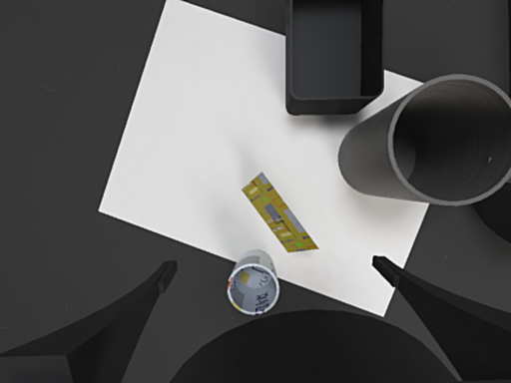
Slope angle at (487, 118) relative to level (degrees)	90 deg
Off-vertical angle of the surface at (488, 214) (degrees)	0 deg
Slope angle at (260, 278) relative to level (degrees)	0 deg
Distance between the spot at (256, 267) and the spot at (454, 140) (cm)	22.9 centimeters
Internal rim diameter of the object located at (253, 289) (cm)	4.5 centimeters
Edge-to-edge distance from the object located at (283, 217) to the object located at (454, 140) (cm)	7.1 centimeters
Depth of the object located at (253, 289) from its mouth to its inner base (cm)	4.7 centimeters
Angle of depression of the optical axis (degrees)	87 deg
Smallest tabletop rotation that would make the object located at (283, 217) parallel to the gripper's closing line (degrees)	55 deg
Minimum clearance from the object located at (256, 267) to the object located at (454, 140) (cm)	12.2 centimeters
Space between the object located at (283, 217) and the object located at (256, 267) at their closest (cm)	1.9 centimeters
